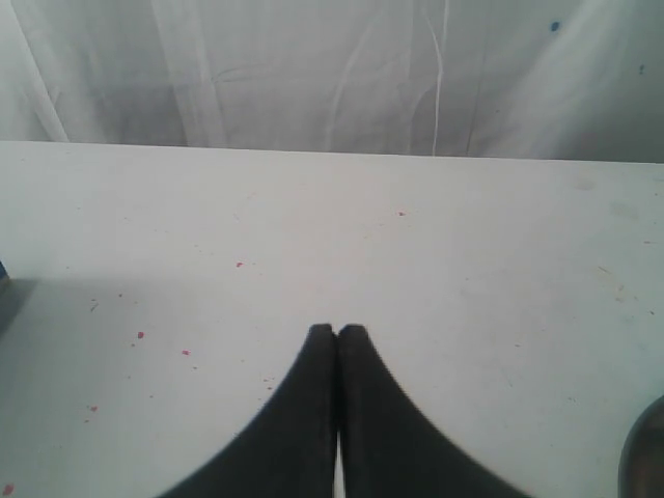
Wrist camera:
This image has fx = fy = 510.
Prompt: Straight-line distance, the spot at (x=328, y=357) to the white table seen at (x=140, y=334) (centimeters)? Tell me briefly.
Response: Estimated: 37.5 centimetres.

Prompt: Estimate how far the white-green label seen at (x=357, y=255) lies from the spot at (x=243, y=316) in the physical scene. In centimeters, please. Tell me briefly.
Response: No white-green label in view, so I can't say.

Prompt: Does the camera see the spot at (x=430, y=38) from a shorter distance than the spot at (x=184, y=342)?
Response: No.

